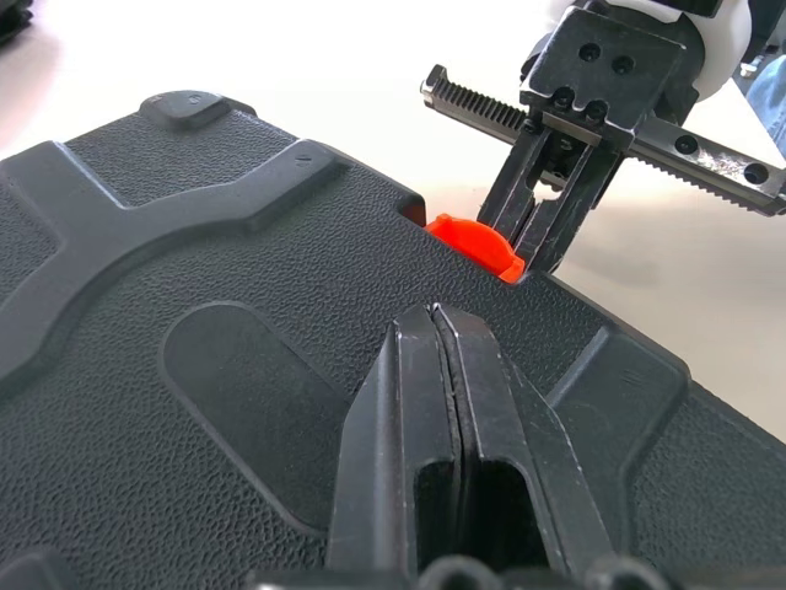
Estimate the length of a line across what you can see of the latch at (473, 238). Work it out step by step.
True size ≈ 2.8 cm
Endpoints: (438, 216), (524, 271)
Size in the image = √((524 - 438)² + (271 - 216)²) = 102 px
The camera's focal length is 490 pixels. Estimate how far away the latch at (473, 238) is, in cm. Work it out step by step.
Depth = focal length · true size / size in the image = 490 · 2.8 / 102 = 13.5 cm
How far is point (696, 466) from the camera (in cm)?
10.0
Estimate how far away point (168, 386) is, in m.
0.098
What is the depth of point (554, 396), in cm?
10.5
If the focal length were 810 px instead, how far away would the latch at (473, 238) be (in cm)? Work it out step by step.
Depth = focal length · true size / size in the image = 810 · 2.8 / 102 = 22.2 cm
